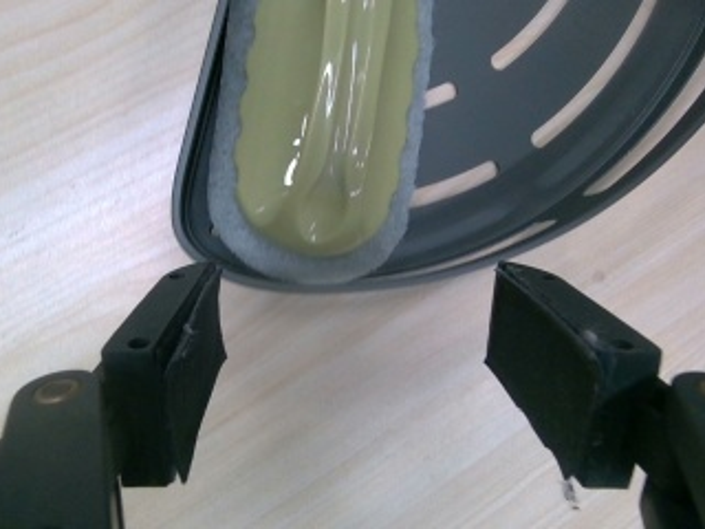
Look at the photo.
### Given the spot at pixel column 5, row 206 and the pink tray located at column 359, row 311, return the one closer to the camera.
not in the image

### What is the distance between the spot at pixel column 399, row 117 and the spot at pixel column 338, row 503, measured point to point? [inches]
~6.6 inches

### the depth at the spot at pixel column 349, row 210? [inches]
~6.4 inches

